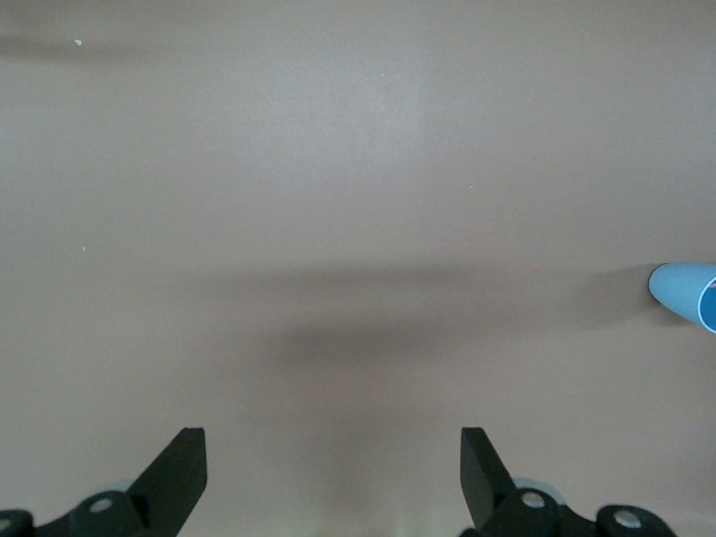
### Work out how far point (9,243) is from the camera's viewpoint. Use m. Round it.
around 0.55 metres

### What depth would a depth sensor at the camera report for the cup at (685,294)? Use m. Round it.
around 0.52 metres

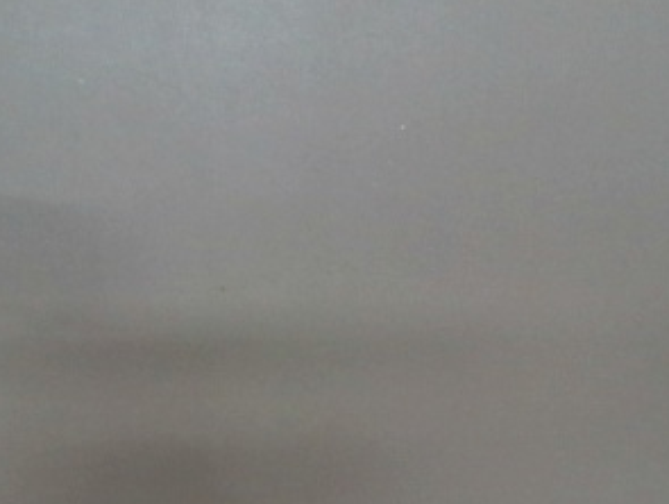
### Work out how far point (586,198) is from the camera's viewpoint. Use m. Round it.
around 0.59 metres

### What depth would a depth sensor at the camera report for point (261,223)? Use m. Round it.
around 0.57 metres

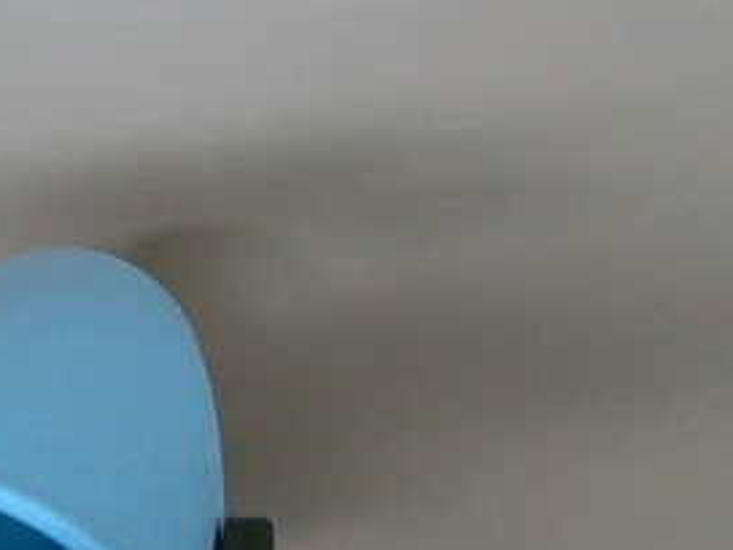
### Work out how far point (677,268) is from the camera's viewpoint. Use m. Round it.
around 0.31 metres

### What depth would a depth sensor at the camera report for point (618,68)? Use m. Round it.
around 0.29 metres

